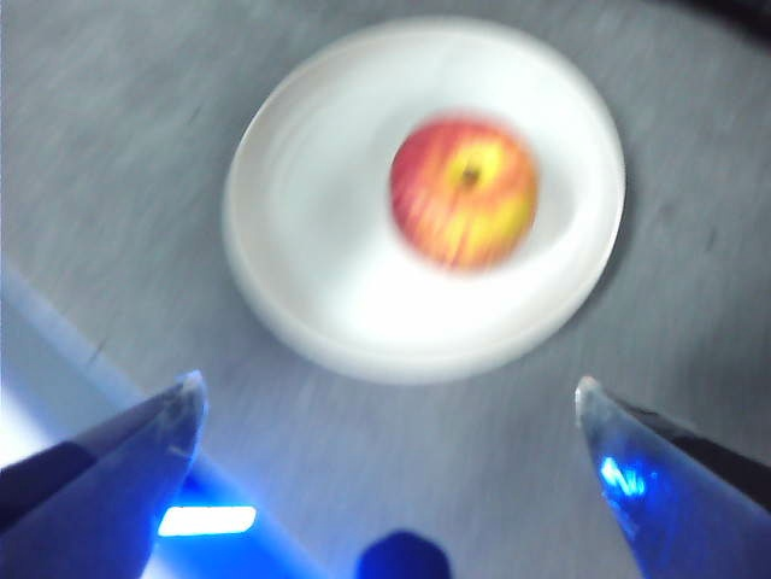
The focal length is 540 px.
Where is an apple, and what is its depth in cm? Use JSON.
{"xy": [464, 175], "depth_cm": 22.8}
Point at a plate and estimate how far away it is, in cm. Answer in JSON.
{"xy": [325, 265], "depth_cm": 29.6}
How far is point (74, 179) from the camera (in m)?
0.343
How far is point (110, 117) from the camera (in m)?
0.353
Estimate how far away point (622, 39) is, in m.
0.309
